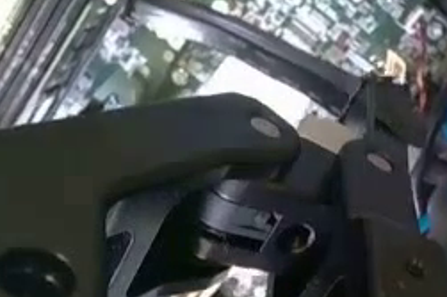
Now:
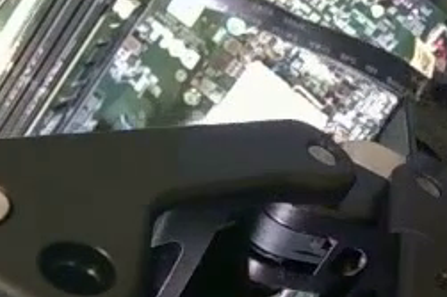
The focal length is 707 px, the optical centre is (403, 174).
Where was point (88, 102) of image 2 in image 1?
[79, 82]
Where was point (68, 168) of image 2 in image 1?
on the gripper
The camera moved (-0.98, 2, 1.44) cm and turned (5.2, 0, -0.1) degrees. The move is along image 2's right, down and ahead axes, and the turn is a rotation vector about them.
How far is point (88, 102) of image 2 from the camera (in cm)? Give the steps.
Match in image 1: (79, 82)
Lens distortion: small
With the camera's turn undone = (79, 82) rotated by (-5.2, 0, 0.1) degrees = (82, 146)
Shift in y = 146 - 102 = 44 px
Pixels from centre = 146 - 174 = -28 px
Depth = (focal length * move down - pixels from centre * move ahead) / shift = (707 * 2 - (-28) * 1.44) / 44 = (1414 - (-40.32)) / 44 = 1454.32 / 44 = 33.1 cm
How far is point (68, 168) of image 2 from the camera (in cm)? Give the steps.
Match in image 1: it moves with the camera, so can't triangulate
Estimated depth ~ 8.2 cm
